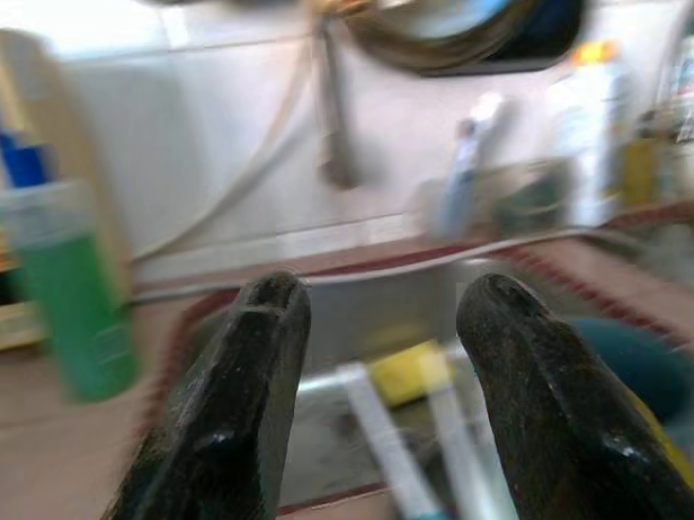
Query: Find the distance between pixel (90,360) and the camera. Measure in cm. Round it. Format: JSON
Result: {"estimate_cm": 35}
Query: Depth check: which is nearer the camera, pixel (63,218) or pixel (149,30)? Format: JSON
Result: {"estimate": "pixel (63,218)"}
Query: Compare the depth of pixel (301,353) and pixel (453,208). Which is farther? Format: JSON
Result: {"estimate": "pixel (453,208)"}
